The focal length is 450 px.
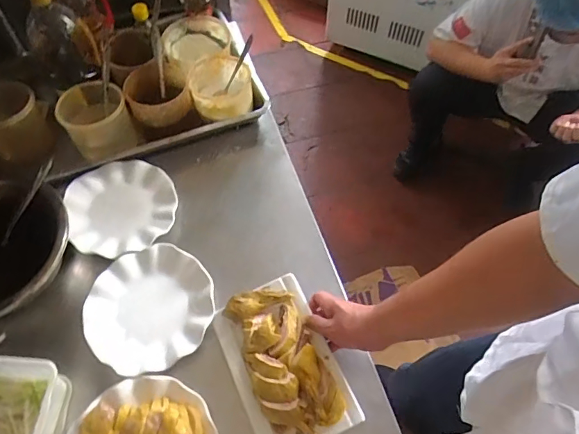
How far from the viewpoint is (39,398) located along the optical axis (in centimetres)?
65.9

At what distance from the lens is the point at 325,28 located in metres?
2.182

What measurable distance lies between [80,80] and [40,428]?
2.017 ft

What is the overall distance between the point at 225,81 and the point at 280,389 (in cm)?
65.6

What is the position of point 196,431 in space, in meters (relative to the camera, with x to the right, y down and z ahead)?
(-0.130, 0.297, 0.621)

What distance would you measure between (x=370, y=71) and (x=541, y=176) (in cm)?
90.7

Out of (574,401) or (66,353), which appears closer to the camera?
(574,401)

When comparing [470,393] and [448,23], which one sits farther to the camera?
[448,23]

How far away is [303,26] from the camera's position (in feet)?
7.363

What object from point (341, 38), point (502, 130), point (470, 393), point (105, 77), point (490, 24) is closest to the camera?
point (470, 393)

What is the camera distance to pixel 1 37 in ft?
3.058

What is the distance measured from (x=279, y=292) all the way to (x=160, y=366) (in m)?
0.215

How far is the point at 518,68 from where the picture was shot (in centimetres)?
127.3

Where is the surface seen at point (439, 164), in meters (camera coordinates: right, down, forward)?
(0.613, -0.218, 1.854)

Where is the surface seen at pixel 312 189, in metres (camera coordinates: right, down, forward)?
(0.087, -0.106, 1.751)

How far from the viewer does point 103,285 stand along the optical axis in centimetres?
74.9

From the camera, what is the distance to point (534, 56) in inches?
49.31

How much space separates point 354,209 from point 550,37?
86.8cm

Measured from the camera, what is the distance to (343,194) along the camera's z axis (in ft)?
5.894

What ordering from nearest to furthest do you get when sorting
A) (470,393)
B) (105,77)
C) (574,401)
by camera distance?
1. (574,401)
2. (470,393)
3. (105,77)

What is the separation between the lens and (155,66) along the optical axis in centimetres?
88.6

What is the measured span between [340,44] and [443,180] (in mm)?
834

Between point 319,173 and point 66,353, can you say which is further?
point 319,173
